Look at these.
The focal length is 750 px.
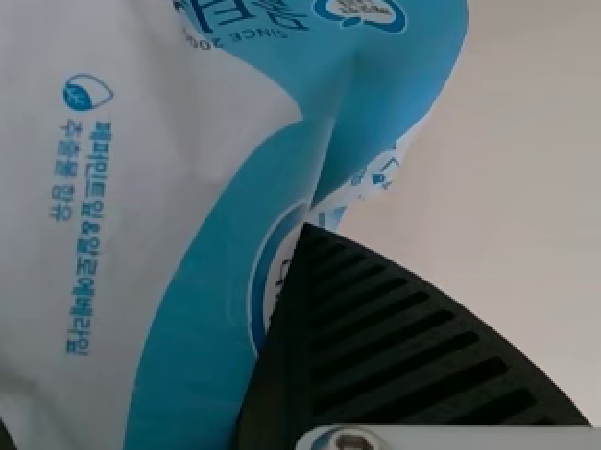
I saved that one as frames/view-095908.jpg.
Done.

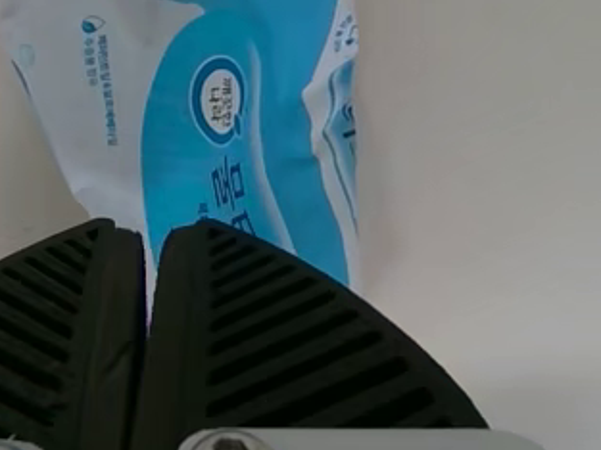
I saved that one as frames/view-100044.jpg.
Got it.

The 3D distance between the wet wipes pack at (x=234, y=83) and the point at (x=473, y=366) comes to 13.8 cm.
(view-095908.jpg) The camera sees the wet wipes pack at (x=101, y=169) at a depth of 8.1 cm.
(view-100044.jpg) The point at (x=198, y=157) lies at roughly 15.8 cm from the camera.
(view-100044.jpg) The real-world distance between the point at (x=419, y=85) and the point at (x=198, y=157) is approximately 9.1 cm.
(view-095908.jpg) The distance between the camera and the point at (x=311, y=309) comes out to 10.0 cm.
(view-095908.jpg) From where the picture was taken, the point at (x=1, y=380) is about 8.2 cm away.
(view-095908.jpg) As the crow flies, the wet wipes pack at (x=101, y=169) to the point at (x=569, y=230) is 18.2 cm.
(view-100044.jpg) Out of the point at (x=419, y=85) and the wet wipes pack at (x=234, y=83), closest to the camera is the wet wipes pack at (x=234, y=83).
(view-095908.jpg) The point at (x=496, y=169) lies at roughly 21.9 cm from the camera.
